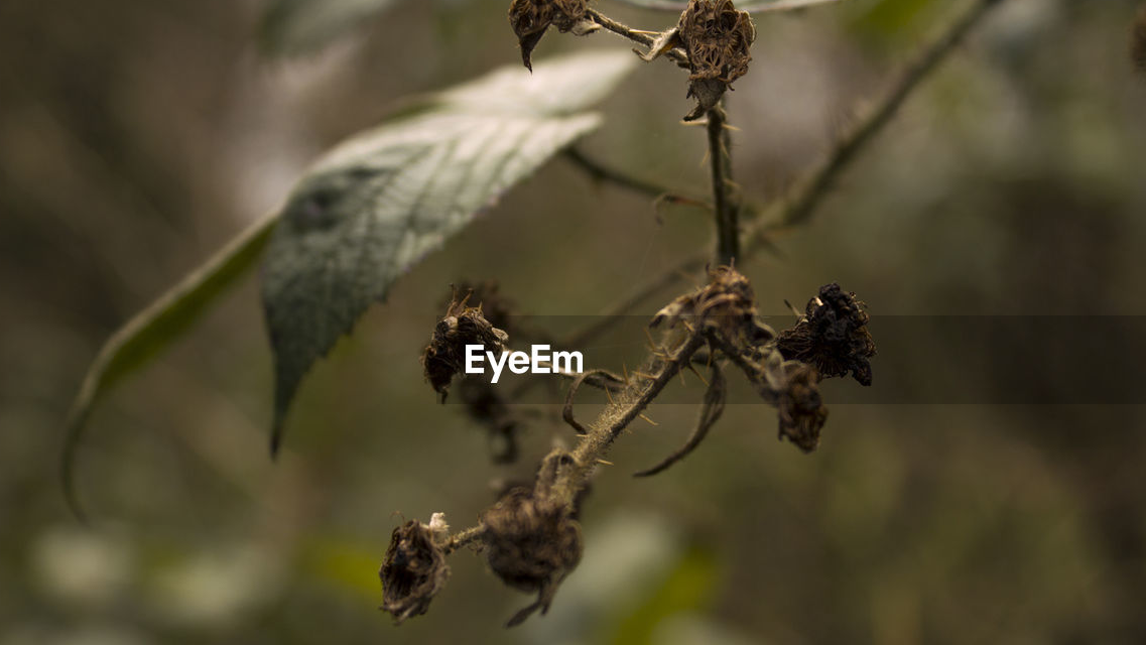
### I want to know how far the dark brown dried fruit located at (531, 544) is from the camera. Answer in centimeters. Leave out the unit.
11.0

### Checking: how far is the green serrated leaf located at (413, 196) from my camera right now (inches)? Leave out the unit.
6.2

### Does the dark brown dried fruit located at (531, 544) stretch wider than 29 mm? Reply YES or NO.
NO.

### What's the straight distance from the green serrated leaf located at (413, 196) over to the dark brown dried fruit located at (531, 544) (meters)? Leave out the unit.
0.064

